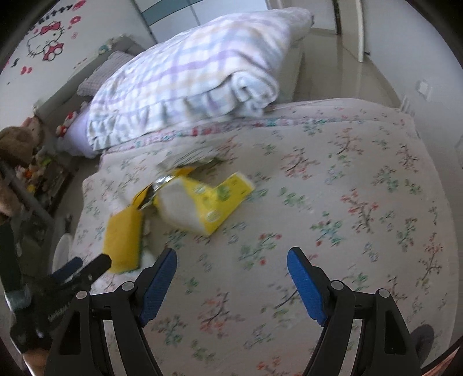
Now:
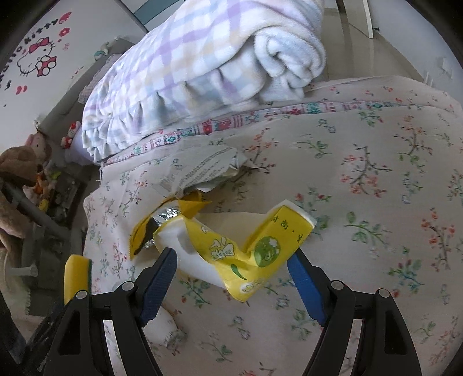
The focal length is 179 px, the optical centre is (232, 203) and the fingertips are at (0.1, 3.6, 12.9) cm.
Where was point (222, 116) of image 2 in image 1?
[207, 124]
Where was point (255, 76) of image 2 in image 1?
[230, 100]
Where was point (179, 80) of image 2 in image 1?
[181, 96]
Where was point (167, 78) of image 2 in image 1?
[173, 92]
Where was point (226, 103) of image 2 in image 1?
[210, 115]
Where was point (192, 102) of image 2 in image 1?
[187, 112]
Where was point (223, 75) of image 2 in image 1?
[210, 96]
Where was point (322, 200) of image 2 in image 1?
[264, 180]
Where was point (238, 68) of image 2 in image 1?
[220, 93]
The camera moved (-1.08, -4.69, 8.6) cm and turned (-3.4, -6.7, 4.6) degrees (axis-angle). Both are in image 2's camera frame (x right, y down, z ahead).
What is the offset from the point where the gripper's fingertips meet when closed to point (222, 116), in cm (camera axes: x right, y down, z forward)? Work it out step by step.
In image 1: (207, 124)
Lens distortion: small
Without the rotation = (207, 124) rotated by (3.4, 6.7, -4.6) degrees = (221, 113)
Disparity in y = 113 - 116 = -3 px, too small to triangulate
Depth ≈ 22.7 cm
Right of the camera ≈ -1.4 cm
Down from the camera ≈ -12.0 cm
From the fingertips = (right, down, depth) - fingertips = (-1.4, -12.0, 22.7) - (0.1, 3.6, 12.9) = (-1.5, -15.6, 9.8) cm
Between the fingers? no
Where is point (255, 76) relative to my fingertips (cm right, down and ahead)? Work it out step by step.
In image 1: (230, 100)
Lens distortion: too large to triangulate
Depth ≈ 14.6 cm
Right of the camera ≈ 2.3 cm
Down from the camera ≈ -12.8 cm
From the fingertips = (right, down, depth) - fingertips = (2.3, -12.8, 14.6) - (0.1, 3.6, 12.9) = (2.2, -16.4, 1.7) cm
Between the fingers? no
